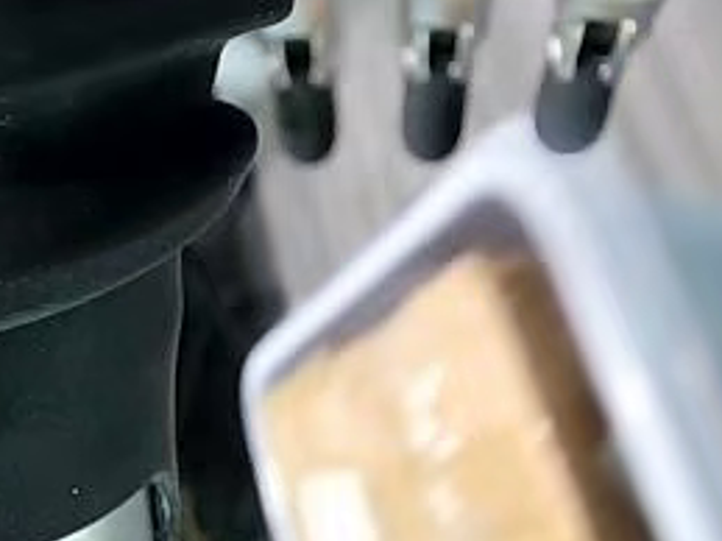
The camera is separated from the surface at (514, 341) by 346 millimeters.
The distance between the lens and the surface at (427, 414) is 385 millimeters.
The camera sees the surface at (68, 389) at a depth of 67 millimeters.
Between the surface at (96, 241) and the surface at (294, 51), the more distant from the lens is the surface at (294, 51).
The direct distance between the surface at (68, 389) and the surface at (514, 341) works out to 293 millimeters.
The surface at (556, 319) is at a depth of 353 millimeters.
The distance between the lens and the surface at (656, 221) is 377 millimeters.
